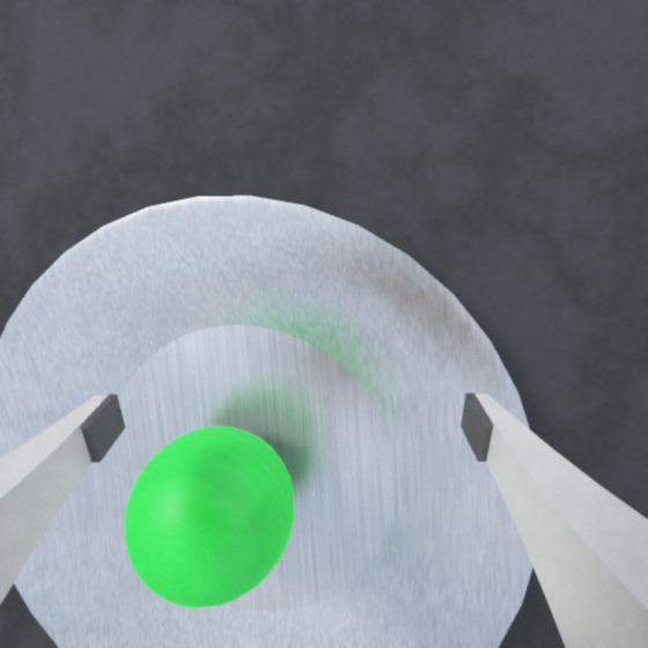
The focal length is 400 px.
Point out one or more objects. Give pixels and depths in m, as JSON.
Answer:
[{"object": "ball", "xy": [210, 516], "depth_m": 0.117}, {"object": "plate", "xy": [289, 374], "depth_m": 0.163}]

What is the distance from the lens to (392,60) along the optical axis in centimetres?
14.7

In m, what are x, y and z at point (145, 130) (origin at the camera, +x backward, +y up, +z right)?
(-0.165, 0.081, -0.074)

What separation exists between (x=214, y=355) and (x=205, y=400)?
0.067 ft

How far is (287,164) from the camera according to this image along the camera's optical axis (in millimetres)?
157

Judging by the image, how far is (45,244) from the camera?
17.8 centimetres

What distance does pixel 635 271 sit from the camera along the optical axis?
5.62 inches

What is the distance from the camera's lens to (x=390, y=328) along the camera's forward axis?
145mm

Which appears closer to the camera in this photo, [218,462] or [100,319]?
[218,462]

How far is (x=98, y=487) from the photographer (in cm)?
18.2

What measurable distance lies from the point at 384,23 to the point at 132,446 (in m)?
0.201

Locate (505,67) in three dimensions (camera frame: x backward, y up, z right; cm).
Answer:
(-14.2, 9.2, 6.5)

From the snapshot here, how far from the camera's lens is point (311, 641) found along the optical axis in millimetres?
171

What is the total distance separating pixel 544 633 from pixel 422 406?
111 millimetres

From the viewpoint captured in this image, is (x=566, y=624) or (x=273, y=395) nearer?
(x=566, y=624)

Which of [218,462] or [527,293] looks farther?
[527,293]

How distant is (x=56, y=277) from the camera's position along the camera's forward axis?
15.5 centimetres

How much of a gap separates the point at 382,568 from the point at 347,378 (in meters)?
0.081
